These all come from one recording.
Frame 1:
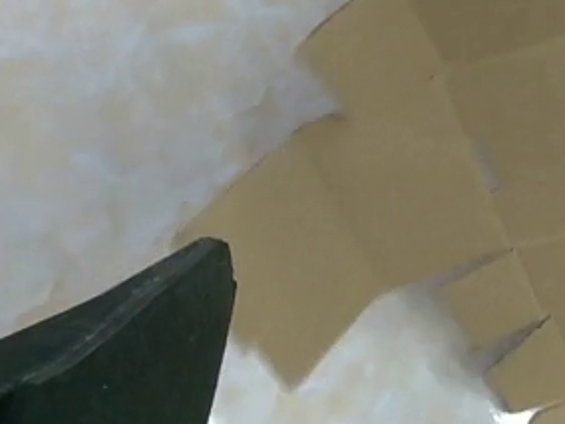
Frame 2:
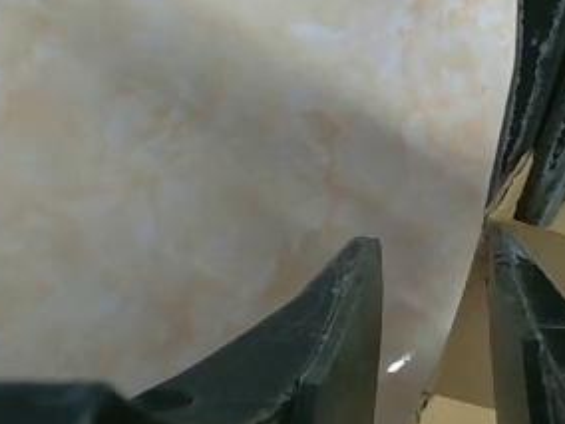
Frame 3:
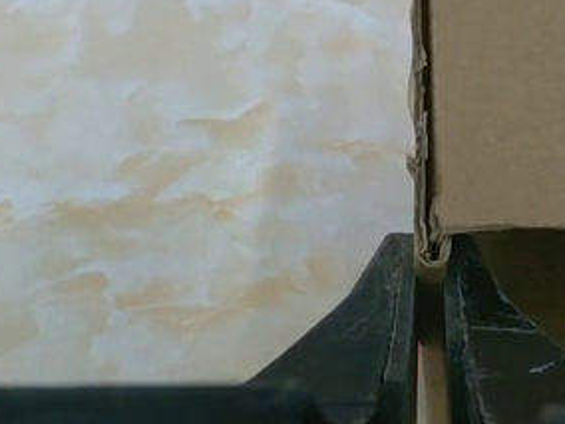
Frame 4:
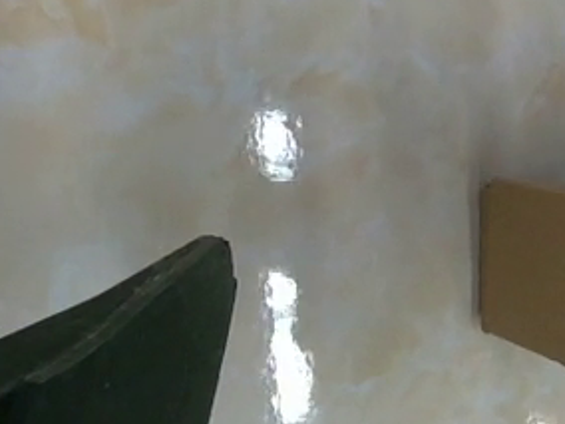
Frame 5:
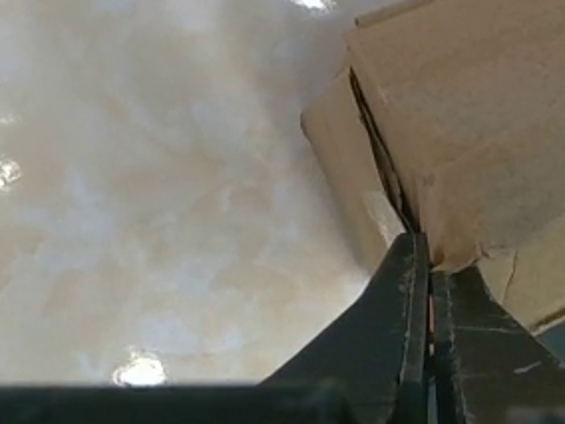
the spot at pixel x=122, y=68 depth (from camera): 9.1 inches.
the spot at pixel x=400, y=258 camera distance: 5.0 inches.
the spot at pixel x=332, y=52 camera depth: 9.7 inches.
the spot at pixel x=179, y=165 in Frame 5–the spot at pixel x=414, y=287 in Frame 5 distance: 5.3 inches.
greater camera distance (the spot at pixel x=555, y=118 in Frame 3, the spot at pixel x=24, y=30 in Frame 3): The spot at pixel x=24, y=30 in Frame 3.
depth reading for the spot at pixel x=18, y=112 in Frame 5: 8.9 inches.
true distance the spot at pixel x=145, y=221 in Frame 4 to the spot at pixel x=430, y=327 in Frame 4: 4.5 inches.
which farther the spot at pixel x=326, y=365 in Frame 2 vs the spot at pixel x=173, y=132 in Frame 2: The spot at pixel x=173, y=132 in Frame 2.
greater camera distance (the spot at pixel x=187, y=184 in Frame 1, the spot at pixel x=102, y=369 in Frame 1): The spot at pixel x=187, y=184 in Frame 1.
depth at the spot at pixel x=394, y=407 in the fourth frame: 11.5 inches.
